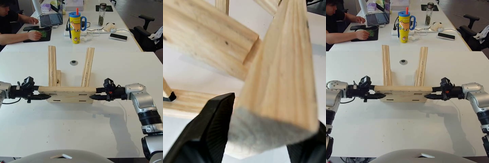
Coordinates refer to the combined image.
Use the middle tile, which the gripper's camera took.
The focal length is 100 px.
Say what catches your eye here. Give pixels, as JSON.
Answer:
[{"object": "end grain", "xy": [279, 84]}, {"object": "crossbar", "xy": [201, 40]}]

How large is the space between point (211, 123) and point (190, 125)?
12mm

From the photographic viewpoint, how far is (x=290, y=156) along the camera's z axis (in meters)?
0.061

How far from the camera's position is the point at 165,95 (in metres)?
0.135

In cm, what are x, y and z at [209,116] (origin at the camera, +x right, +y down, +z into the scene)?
(-2.0, 2.0, 5.9)

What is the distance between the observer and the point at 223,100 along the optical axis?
0.233 feet

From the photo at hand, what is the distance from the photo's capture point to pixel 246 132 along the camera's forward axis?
2.44 inches

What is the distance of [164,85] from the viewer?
13.0cm

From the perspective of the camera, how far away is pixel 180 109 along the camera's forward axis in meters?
0.138

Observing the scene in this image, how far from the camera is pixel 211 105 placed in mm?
67

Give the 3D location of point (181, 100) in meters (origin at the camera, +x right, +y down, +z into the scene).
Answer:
(-0.085, 0.026, 0.147)

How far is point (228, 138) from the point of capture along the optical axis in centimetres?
7.3
